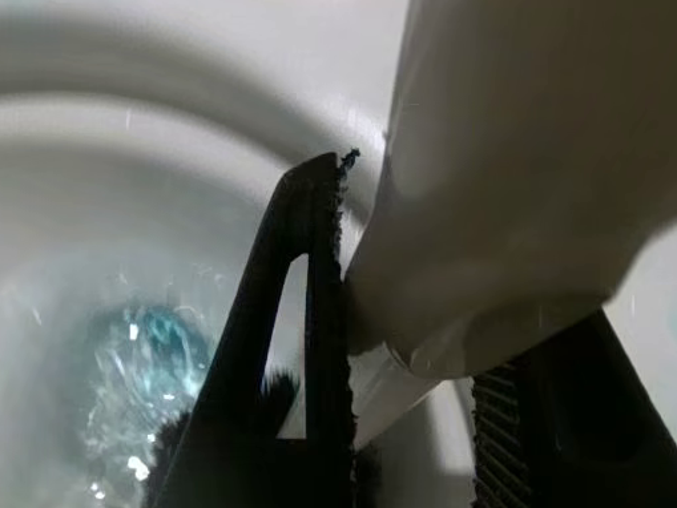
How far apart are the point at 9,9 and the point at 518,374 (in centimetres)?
18.6

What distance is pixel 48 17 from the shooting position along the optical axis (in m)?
0.225

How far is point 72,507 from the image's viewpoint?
1.238ft

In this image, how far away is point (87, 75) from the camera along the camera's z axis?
0.841 feet

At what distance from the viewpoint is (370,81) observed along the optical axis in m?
0.224

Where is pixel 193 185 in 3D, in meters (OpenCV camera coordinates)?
(-0.051, -0.024, 0.299)

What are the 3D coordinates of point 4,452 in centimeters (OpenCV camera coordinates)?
(-14.4, 8.6, 36.7)

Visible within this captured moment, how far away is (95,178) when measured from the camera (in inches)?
12.04

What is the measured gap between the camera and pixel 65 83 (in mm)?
263

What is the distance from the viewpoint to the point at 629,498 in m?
0.076

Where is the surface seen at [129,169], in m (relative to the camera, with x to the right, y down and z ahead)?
(-0.074, -0.029, 0.298)

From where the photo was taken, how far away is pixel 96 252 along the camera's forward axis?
351mm

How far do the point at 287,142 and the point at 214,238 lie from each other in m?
0.088

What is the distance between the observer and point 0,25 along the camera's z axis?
229mm

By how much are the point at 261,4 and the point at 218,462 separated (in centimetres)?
16.8
